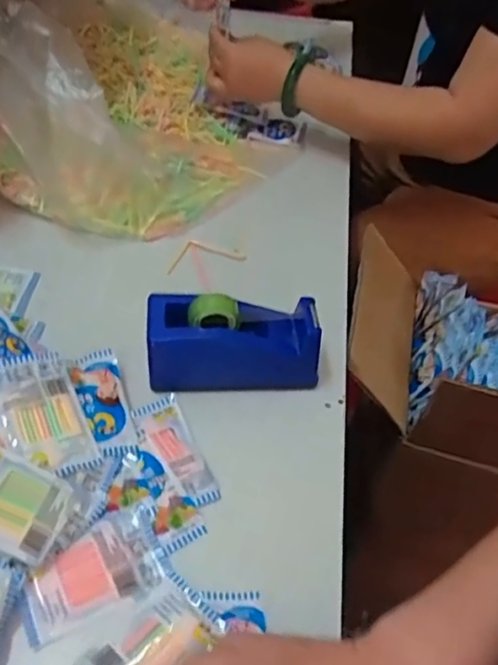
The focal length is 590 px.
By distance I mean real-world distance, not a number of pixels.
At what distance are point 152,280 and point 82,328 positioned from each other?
4.95 inches

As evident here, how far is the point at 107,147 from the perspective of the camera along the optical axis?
0.609 metres

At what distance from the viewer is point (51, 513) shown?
0.402 m

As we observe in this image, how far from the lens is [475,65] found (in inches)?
26.79

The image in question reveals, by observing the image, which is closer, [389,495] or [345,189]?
[389,495]

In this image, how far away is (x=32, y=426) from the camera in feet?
1.433

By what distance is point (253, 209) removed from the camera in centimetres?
73.1

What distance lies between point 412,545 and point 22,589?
0.524 meters

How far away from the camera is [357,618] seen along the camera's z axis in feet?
3.325

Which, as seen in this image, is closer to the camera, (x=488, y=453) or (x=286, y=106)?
(x=488, y=453)

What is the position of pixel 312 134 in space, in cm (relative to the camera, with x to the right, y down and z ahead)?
(8.6, -27.0, 86.2)

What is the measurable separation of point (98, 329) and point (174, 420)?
0.968ft

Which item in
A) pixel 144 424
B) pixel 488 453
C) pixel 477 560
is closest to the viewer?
pixel 477 560

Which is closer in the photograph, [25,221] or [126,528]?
[126,528]

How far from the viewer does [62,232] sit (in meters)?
0.681

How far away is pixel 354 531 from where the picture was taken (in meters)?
0.760

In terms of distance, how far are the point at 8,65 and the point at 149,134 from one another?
16.9cm

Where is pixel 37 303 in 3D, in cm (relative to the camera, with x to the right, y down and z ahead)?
(-26.2, -3.5, 73.6)

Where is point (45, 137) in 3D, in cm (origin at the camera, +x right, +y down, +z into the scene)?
(-20.6, -19.5, 62.3)

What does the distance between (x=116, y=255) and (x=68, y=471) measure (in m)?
0.316

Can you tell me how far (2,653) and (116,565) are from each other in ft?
0.293

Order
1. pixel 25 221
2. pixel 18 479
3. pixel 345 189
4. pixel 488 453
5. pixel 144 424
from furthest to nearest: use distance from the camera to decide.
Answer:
pixel 345 189, pixel 25 221, pixel 488 453, pixel 144 424, pixel 18 479

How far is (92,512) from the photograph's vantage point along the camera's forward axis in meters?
0.418
